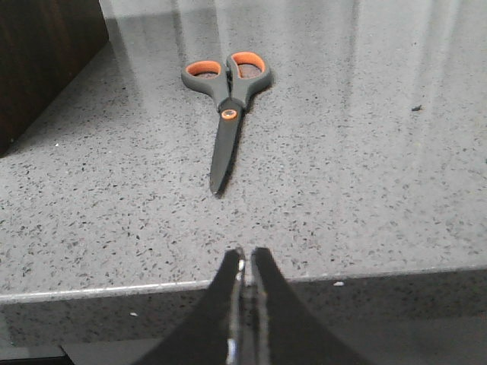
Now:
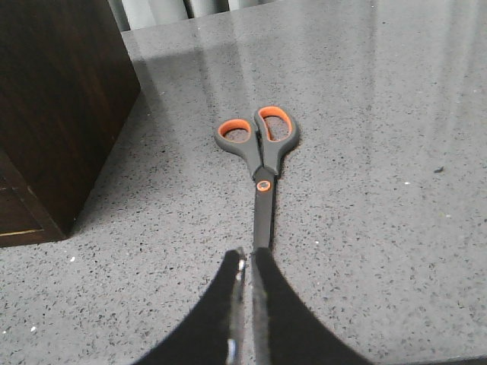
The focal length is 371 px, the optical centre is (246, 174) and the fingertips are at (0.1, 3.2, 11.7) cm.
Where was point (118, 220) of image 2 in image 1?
[62, 143]
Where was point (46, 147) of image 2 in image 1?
out of view
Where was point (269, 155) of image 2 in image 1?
[238, 89]
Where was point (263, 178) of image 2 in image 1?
[229, 108]
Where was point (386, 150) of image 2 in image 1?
[362, 92]
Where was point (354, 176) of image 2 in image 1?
[328, 112]
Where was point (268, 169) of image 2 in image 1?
[236, 102]
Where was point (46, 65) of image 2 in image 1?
out of view
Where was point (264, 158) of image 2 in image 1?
[232, 91]
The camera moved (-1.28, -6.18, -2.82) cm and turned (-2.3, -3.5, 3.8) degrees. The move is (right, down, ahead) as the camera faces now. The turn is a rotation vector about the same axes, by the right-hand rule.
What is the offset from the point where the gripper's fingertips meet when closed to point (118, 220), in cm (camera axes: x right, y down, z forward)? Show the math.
Same point in image 1: (62, 143)
Lens distortion: small
With the camera's turn undone = (62, 143) rotated by (2.3, 3.5, -3.8) degrees = (87, 140)
Disparity in y = 140 - 220 = -80 px
Pixels from centre = 140 - 174 = -34 px
Depth = (focal length * move down - pixels from centre * move ahead) / disparity = (371 * (-6.18) - (-34) * (-2.82)) / (-80) = (-2292.78 - 95.88) / (-80) = -2388.66 / (-80) = 29.9 cm
Right of the camera ~ -10.2 cm
Down from the camera ~ 3.6 cm
From the fingertips = (right, down, depth) - fingertips = (-10.2, 3.6, 29.9) - (0.1, 3.2, 11.7) = (-10.3, 0.4, 18.2) cm
Between the fingers? no
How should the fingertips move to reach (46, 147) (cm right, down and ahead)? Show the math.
Same point in image 1: out of view, so can't triangulate
Depth by eye ~ 27.9 cm
Right of the camera = (x - centre x) * depth / focal length = (46 - 246) * 27.9 / 371 = -15.0 cm
Down from the camera = (y - centre y) * depth / focal length = (147 - 174) * 27.9 / 371 = -2.0 cm
From the fingertips = (right, down, depth) - fingertips = (-15.0, -2.0, 27.9) - (0.1, 3.2, 11.7) = (-15.1, -5.2, 16.2) cm
Between the fingers? no
